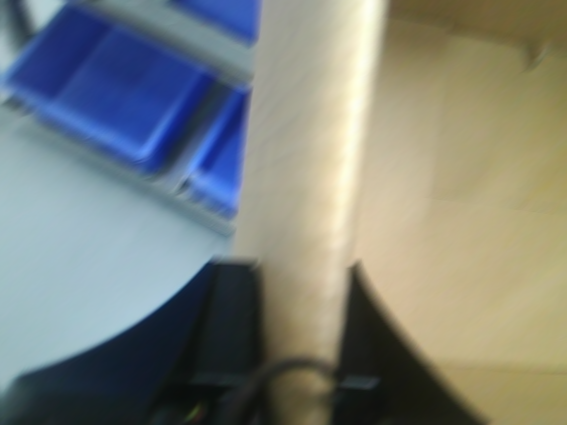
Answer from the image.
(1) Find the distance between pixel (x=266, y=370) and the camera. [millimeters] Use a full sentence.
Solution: The camera sees pixel (x=266, y=370) at a depth of 84 mm.
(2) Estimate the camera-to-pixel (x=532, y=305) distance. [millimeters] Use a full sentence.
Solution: The camera sees pixel (x=532, y=305) at a depth of 344 mm.
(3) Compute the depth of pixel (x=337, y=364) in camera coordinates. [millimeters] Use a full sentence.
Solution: Relative to the camera, pixel (x=337, y=364) sits at a depth of 75 mm.
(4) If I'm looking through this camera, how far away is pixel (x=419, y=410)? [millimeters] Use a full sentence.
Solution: The z-distance from the camera to pixel (x=419, y=410) is 64 mm.
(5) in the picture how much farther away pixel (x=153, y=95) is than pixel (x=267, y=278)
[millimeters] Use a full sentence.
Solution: Measured from the camera, pixel (x=153, y=95) sits behind pixel (x=267, y=278) by 1045 mm.
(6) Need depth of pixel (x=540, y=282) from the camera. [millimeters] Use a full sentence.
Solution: The depth of pixel (x=540, y=282) is 346 mm.
